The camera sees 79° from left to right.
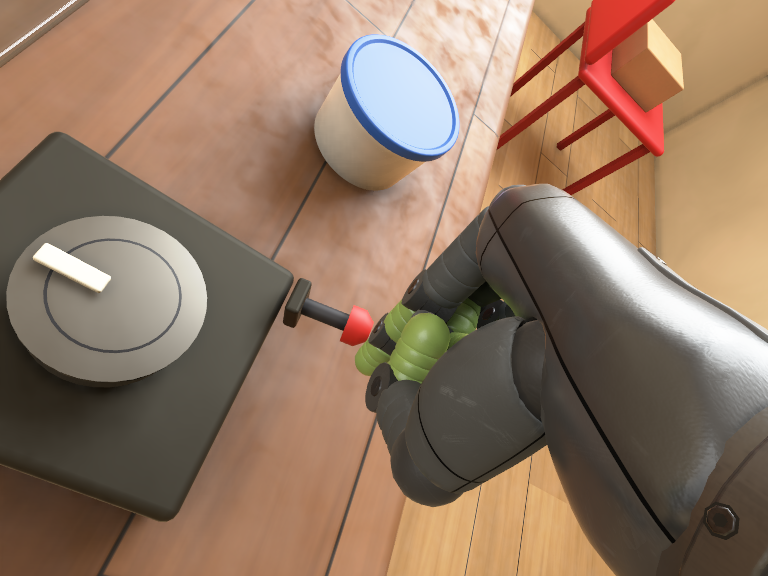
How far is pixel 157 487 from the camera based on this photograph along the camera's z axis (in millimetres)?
201

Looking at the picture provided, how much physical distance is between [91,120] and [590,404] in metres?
0.334

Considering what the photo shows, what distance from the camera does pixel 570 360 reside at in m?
0.083

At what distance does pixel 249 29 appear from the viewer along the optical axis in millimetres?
390

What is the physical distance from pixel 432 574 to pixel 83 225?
121.1cm

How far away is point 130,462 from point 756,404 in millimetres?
217

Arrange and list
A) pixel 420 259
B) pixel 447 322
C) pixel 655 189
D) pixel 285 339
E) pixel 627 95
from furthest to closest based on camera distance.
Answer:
pixel 655 189, pixel 627 95, pixel 420 259, pixel 285 339, pixel 447 322

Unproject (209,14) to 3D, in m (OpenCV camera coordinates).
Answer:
(-0.140, -0.219, 0.372)

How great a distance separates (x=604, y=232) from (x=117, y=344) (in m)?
0.179

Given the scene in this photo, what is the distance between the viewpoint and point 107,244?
19.5 centimetres

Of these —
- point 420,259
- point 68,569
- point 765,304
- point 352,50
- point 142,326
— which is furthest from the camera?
point 765,304

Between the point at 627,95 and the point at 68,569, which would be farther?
the point at 627,95

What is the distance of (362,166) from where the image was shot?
0.373 m

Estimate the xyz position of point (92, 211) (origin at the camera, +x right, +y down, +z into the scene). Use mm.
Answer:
(-139, -37, 222)

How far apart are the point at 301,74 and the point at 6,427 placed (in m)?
0.338

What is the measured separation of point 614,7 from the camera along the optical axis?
1.471 m

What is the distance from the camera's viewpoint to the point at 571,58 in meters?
2.562

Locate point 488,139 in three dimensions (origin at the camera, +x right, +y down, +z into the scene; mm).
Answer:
(120, -170, 534)

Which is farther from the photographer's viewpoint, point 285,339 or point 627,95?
point 627,95

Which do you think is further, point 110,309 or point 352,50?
point 352,50

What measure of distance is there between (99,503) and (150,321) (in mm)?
115

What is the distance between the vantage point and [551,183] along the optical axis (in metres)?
2.024

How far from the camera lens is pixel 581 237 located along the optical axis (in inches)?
4.13
